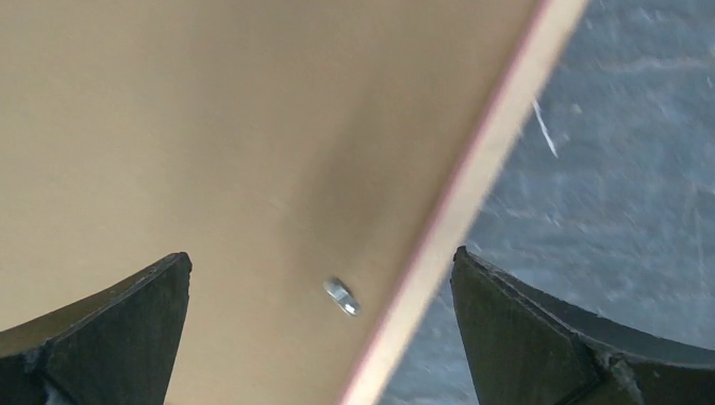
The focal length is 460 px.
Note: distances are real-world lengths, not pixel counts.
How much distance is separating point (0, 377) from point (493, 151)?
21.1 cm

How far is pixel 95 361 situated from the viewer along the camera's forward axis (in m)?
0.083

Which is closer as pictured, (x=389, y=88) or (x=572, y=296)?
(x=389, y=88)

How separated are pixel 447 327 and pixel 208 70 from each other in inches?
7.08

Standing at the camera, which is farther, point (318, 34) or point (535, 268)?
point (535, 268)

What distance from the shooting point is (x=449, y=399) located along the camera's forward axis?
0.848 feet

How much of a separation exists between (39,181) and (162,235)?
2.60 inches

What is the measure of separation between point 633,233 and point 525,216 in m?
0.058

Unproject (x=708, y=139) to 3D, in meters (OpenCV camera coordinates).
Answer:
(0.173, -0.031, 0.240)

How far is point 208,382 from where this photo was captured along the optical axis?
24.4 cm

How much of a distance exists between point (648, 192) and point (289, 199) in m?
0.182

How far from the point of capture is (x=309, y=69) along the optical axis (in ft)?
0.714

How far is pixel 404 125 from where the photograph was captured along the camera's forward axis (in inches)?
8.92

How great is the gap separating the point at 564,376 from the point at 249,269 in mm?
178

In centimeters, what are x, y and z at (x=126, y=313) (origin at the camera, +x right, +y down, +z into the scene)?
(-5.1, 2.4, 9.6)

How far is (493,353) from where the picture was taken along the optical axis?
4.48 inches

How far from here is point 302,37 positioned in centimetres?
21.5

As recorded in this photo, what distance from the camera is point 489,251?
243 millimetres

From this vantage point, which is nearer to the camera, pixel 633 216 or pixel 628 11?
pixel 628 11

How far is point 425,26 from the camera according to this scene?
0.217 metres

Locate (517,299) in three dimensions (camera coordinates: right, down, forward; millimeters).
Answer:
(35, 21, 102)
